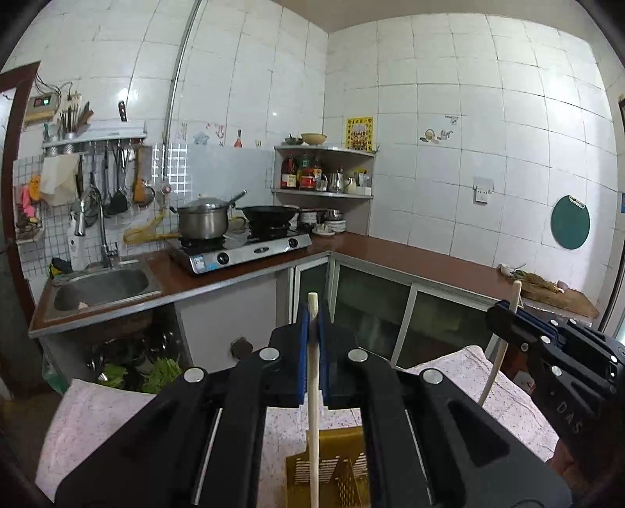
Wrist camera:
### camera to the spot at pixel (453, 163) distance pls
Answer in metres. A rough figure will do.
1.4m

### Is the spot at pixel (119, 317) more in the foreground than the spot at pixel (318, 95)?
yes

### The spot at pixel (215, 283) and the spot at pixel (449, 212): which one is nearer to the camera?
the spot at pixel (215, 283)

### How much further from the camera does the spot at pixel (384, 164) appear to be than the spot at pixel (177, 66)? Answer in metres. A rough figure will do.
0.8m

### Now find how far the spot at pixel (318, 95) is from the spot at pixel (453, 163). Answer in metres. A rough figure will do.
1.3m

